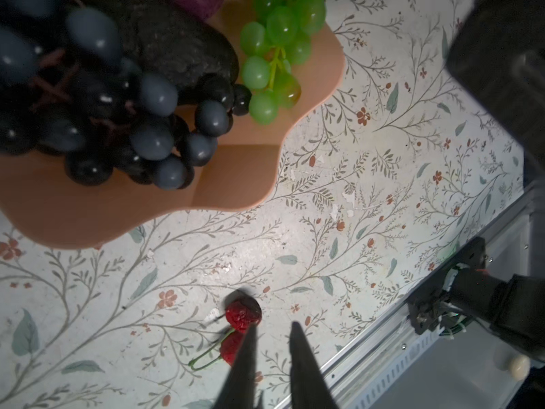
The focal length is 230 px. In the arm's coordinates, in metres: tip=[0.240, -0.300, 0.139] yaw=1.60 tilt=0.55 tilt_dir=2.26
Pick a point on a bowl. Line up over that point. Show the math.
Bowl: at (66, 215)
Spot straight below the gripper: (209, 248)
Gap right in the image ≈ -0.077 m
Gap up in the image ≈ 0.044 m
Image right, in the arm's axes = (cos(yaw), sin(yaw)) = (cos(1.60), sin(1.60)) = (-0.029, 1.000)
Image up, in the arm's axes = (-sin(yaw), cos(yaw)) = (-1.000, -0.029)
Move = gap right * image right + gap up * image up = -0.077 * (-0.029, 1.000) + 0.044 * (-1.000, -0.029) = (-0.042, -0.078) m
Target = tip + move = (0.240, -0.300) + (-0.042, -0.078) = (0.198, -0.378) m
Length of the move = sqrt((-0.042)^2 + (-0.078)^2) = 0.089 m
Lined up before moving (within 0.02 m)? 0.089 >= 0.02, so no
